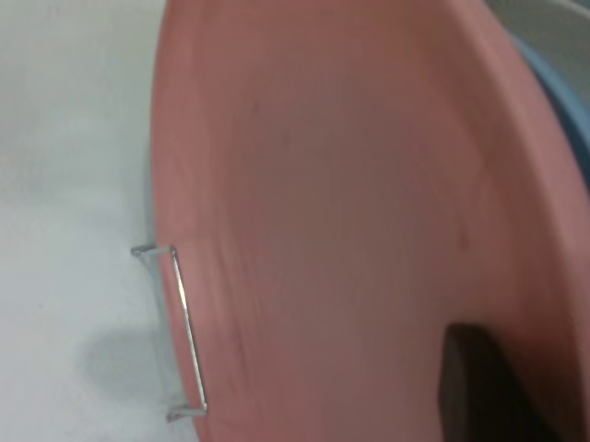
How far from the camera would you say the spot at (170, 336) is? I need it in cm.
about 29.8 centimetres
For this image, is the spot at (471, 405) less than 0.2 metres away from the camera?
yes
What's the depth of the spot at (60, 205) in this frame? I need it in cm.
about 29.5 centimetres
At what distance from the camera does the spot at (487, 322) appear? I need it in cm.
about 12.6 centimetres
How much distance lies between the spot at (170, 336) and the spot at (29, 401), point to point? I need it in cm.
about 7.2 centimetres
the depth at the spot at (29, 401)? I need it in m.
about 0.272 metres
